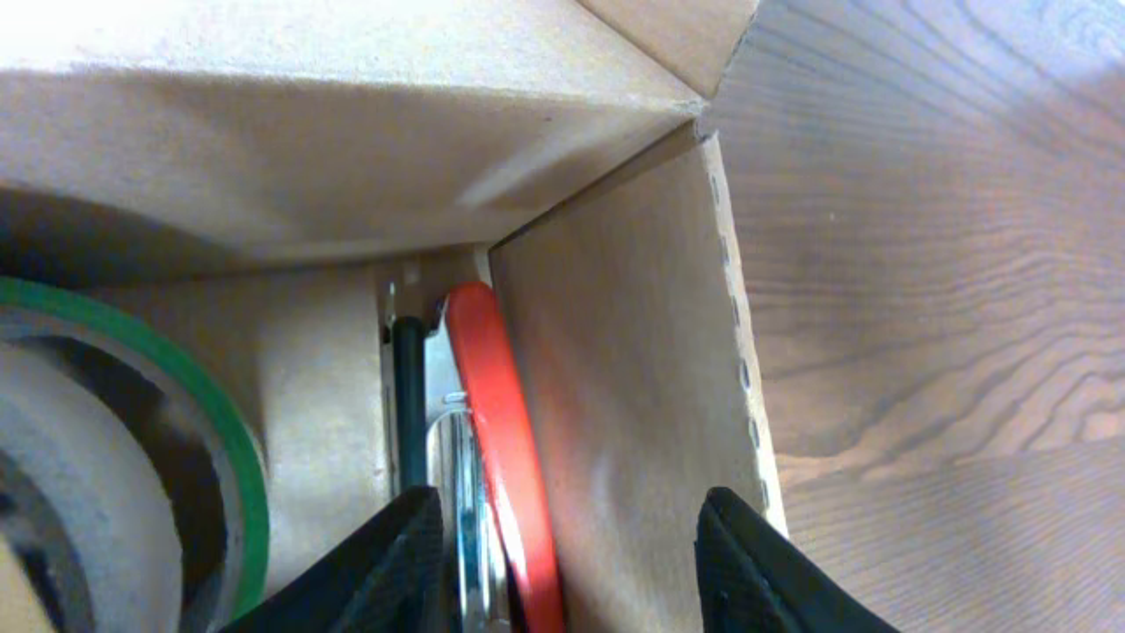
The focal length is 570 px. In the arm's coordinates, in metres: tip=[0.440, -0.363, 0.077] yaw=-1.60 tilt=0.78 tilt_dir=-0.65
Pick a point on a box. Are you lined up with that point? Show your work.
Box: pixel (275, 157)
Going straight down, the gripper lands at: (442, 477)
Gap right in the picture ≈ -0.047 m
Gap up in the picture ≈ 0.055 m
Picture right, in the arm's axes = (cos(yaw), sin(yaw)) = (cos(-1.60), sin(-1.60)) = (-0.029, -1.000)
Picture up, in the arm's axes = (-sin(yaw), cos(yaw)) = (1.000, -0.029)
Move = gap right * picture right + gap up * picture up = -0.047 * (-0.029, -1.000) + 0.055 * (1.000, -0.029) = (0.056, 0.045) m
Target = tip + move = (0.440, -0.363) + (0.056, 0.045) = (0.496, -0.318) m
Distance to move = sqrt(0.056^2 + 0.045^2) = 0.072 m
Lined up (within 0.02 m)? 0.072 >= 0.02, so no
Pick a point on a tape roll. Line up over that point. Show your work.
Tape roll: pixel (44, 310)
Going straight down, the gripper lands at: (442, 477)
Gap right in the picture ≈ -0.075 m
Gap up in the picture ≈ 0.032 m
Picture right, in the arm's axes = (cos(yaw), sin(yaw)) = (cos(-1.60), sin(-1.60)) = (-0.029, -1.000)
Picture up, in the arm's axes = (-sin(yaw), cos(yaw)) = (1.000, -0.029)
Move = gap right * picture right + gap up * picture up = -0.075 * (-0.029, -1.000) + 0.032 * (1.000, -0.029) = (0.034, 0.074) m
Target = tip + move = (0.440, -0.363) + (0.034, 0.074) = (0.474, -0.289) m
Distance to move = sqrt(0.034^2 + 0.074^2) = 0.081 m
Lined up already (within 0.02 m)? 0.081 >= 0.02, so no
